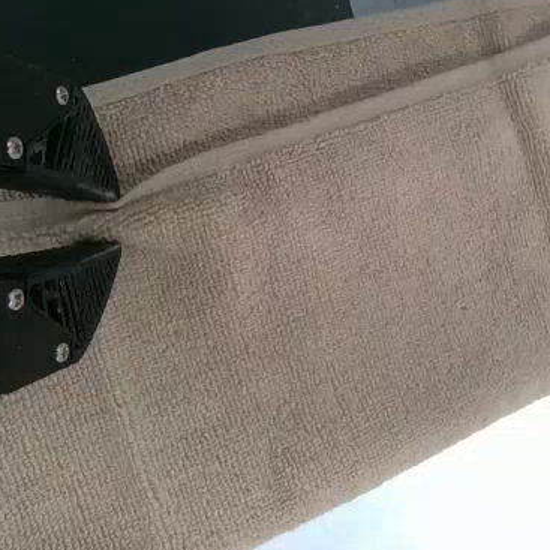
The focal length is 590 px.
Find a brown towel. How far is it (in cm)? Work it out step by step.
Position in the image: (394, 224)
Endpoints: (238, 47), (369, 487)
Apparent size = √((369 − 238)² + (487 − 47)²) = 459 px
Real size ≈ 17.5 cm
Distance from the camera = focal length × real size ÷ apparent size = 590 × 17.5 ÷ 459 = 22.5 cm
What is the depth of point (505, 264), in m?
0.248
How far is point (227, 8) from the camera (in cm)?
67.3
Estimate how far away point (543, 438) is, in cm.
27.9
